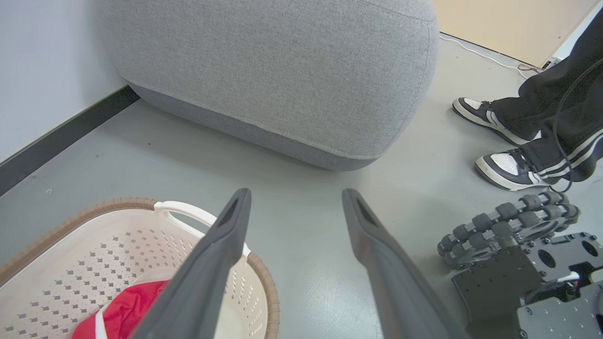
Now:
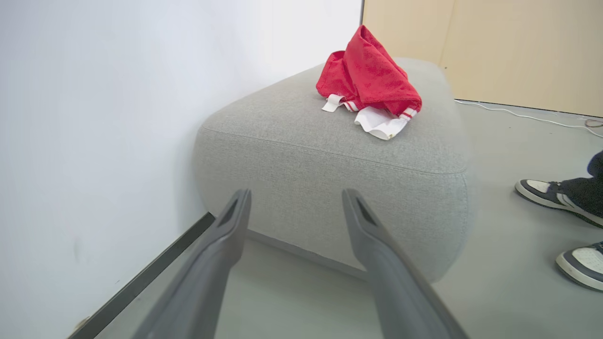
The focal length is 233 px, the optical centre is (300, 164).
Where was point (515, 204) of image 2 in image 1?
[449, 119]
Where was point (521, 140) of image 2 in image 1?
[464, 69]
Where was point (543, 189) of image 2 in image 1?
[476, 106]
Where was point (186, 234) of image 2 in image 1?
[95, 109]
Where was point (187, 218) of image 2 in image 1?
[96, 91]
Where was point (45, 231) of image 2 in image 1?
out of view
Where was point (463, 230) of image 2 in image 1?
[415, 93]
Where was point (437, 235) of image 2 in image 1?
[390, 94]
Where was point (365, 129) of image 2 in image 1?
out of view
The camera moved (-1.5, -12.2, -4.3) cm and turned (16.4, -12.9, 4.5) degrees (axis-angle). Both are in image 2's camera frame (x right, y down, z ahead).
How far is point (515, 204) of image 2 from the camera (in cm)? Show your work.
Same point in image 1: (449, 119)
Lens distortion: too large to triangulate
Estimated depth ~ 73.7 cm
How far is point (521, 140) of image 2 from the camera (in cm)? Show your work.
Same point in image 1: (464, 69)
Lens distortion: too large to triangulate
Estimated depth ~ 110.5 cm
